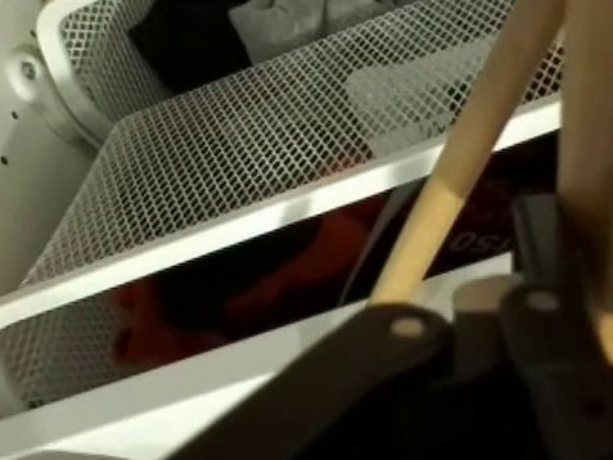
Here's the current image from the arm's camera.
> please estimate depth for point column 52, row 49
about 549mm
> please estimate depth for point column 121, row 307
about 479mm
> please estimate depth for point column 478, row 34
about 395mm
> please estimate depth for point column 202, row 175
about 429mm
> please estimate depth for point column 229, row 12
about 575mm
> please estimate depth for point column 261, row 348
about 322mm
